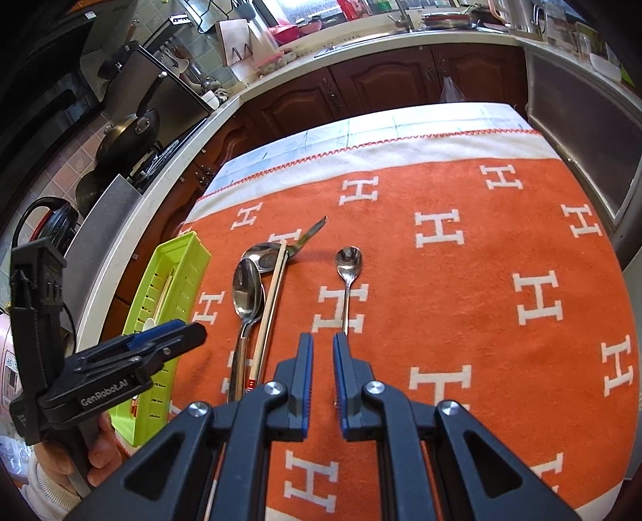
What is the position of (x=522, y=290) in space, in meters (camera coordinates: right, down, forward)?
(0.160, 0.011, 0.147)

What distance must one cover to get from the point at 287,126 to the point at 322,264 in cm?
83.1

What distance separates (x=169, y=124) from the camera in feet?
2.369

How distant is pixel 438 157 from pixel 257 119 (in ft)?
2.688

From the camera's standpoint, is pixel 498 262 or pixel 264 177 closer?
pixel 498 262

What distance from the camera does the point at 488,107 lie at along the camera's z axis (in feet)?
0.935

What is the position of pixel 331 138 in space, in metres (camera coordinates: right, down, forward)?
(0.017, -0.243, 0.384)

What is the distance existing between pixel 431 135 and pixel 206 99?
84.8 cm

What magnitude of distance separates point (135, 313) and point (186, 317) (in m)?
0.113

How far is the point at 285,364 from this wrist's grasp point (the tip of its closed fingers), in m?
0.034

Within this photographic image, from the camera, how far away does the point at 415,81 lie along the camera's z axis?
599 millimetres

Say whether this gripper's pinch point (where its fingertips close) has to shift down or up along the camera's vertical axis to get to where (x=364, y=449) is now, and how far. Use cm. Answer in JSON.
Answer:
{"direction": "down", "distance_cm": 8.6}

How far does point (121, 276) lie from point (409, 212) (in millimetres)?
481

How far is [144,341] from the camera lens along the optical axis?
0.166 m

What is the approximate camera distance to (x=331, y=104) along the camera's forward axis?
0.730 metres

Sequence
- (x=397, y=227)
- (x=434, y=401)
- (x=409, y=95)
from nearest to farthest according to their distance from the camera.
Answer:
(x=434, y=401) < (x=397, y=227) < (x=409, y=95)

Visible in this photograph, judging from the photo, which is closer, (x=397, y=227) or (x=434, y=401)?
(x=434, y=401)

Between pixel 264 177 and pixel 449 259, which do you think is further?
pixel 264 177

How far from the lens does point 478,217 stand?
196 mm

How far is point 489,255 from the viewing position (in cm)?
17.5

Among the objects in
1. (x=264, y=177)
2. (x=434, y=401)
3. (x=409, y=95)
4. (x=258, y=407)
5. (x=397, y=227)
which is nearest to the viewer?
(x=258, y=407)

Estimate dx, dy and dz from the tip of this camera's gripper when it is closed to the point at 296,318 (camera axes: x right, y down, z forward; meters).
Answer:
(-0.024, 0.002, 0.093)

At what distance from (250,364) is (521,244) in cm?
27.4

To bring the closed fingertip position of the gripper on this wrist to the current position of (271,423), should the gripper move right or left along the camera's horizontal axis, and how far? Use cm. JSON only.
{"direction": "left", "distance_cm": 1.7}

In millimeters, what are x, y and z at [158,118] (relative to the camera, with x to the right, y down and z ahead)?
(-533, -515, 542)

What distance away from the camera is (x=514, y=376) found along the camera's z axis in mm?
122

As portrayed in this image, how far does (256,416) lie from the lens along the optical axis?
0.064 m
